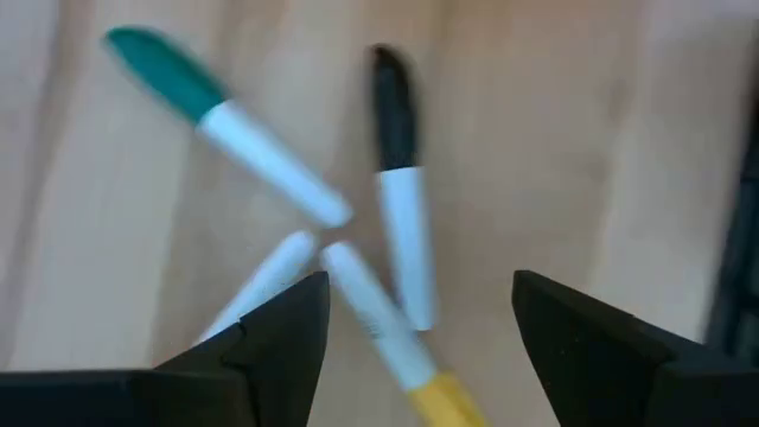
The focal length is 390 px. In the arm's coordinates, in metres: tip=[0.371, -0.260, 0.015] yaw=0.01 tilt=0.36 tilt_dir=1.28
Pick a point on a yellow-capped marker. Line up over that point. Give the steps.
Yellow-capped marker: at (391, 350)
Going straight down, the gripper lands at: (411, 278)
Gap right in the image ≈ -0.006 m
Gap up in the image ≈ -0.022 m
Image right, in the arm's axes = (cos(yaw), sin(yaw)) = (cos(0.01), sin(0.01)) = (1.000, 0.010)
Image up, in the arm's axes = (-sin(yaw), cos(yaw)) = (-0.010, 1.000)
Move = gap right · image right + gap up · image up = -0.006 · (1.000, 0.010) + (-0.022) · (-0.010, 1.000) = (-0.006, -0.022) m
New position = tip + move = (0.371, -0.260) + (-0.006, -0.022) = (0.365, -0.282) m
Length of the move = √((-0.006)² + (-0.022)²) = 0.023 m
Lined up before the move (within 0.02 m)? 0.023 ≥ 0.02, so no
